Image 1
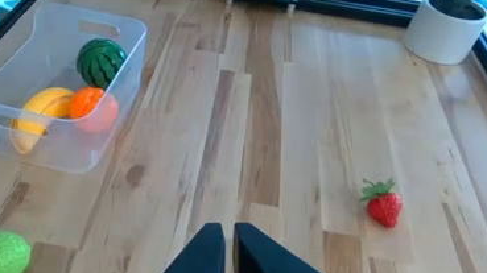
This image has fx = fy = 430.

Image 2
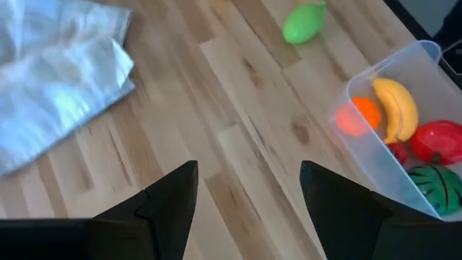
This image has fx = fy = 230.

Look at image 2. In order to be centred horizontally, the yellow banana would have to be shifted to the left.
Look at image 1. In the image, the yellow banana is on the left.
